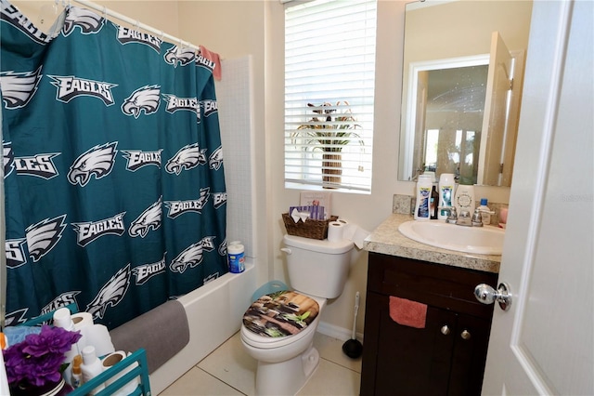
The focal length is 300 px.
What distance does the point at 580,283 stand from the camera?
49 centimetres

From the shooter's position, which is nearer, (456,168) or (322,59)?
(456,168)

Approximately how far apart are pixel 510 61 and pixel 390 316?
1.24 metres

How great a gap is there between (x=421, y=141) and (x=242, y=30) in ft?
4.26

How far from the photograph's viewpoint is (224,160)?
2113 millimetres

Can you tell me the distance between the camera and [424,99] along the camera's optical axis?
1.56m

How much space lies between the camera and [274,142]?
2.03 metres

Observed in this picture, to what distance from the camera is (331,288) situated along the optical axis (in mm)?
1693

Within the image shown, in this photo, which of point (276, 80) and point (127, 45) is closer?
point (127, 45)

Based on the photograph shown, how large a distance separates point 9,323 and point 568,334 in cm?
174

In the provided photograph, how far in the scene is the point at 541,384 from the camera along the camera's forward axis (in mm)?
582

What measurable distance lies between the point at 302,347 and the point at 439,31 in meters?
1.67

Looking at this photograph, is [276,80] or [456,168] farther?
[276,80]

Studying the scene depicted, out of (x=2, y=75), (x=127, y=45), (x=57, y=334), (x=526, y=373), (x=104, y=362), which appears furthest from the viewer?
(x=127, y=45)

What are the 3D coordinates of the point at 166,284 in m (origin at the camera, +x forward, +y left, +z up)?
(1.80, 0.77, -0.51)

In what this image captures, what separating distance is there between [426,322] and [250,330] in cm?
76

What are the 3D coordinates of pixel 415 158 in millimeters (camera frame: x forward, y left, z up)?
(1623, -630, 210)

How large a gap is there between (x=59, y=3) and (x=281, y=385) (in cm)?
198

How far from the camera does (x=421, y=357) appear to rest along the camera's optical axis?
48.0 inches

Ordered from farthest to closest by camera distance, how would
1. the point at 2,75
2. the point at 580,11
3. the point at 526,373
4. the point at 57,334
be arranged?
the point at 2,75 > the point at 57,334 > the point at 526,373 > the point at 580,11

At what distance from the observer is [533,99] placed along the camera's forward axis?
2.14 ft

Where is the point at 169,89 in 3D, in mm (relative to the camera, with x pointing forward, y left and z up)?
(1688, 707, 599)

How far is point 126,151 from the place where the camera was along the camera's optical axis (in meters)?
1.51
